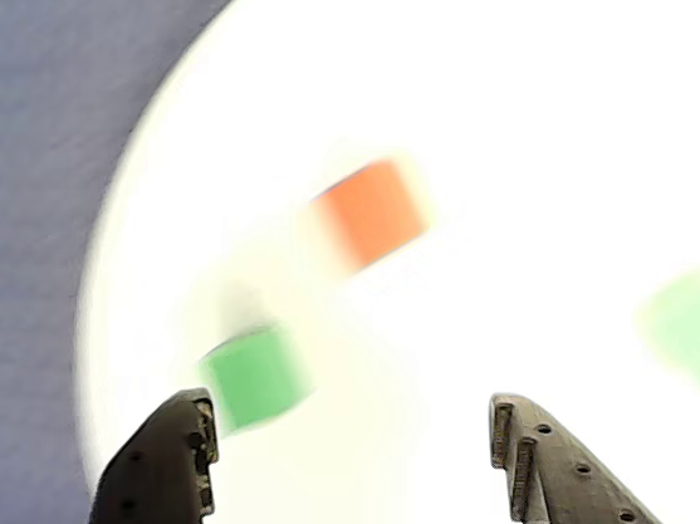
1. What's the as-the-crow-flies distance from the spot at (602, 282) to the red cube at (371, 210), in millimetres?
Roughly 61 millimetres.
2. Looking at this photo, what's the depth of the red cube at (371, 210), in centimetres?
Around 17.1 centimetres.
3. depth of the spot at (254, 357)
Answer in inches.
6.9 inches or so.
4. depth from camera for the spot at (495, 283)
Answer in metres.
I'd say 0.174 metres.
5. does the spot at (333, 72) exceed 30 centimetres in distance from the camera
No
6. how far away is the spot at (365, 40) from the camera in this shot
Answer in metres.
That's 0.164 metres.
